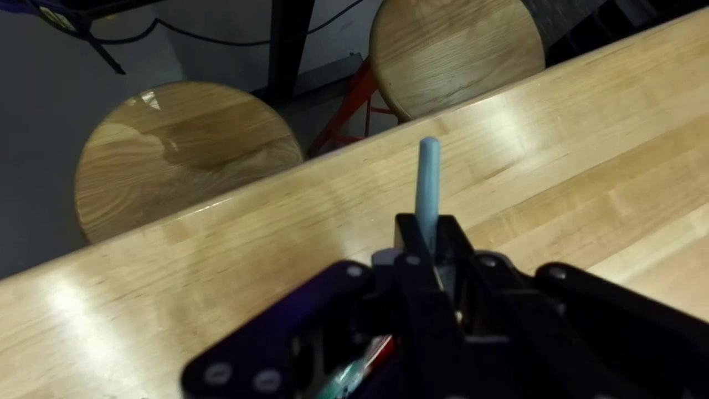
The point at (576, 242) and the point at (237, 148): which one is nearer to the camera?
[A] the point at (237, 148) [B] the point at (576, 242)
[B] the point at (576, 242)
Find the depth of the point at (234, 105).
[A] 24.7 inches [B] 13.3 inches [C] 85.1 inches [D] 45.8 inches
[A] 24.7 inches
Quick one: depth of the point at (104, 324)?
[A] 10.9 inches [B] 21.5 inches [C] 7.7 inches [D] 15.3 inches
[A] 10.9 inches
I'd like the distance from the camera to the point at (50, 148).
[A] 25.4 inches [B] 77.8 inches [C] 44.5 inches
[C] 44.5 inches
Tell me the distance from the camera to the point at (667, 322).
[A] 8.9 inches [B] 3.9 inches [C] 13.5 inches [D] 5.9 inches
[B] 3.9 inches
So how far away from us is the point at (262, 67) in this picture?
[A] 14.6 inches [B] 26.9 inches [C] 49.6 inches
[C] 49.6 inches
